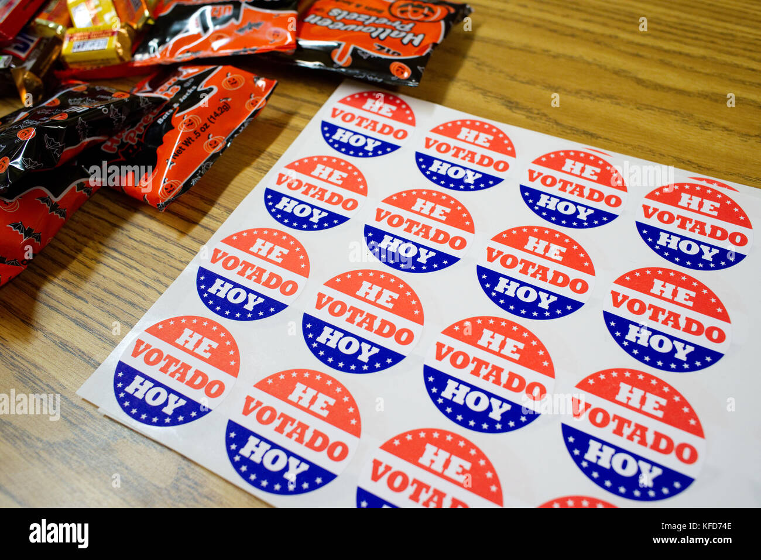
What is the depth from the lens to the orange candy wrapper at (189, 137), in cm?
27.8
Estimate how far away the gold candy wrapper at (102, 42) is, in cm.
31.0
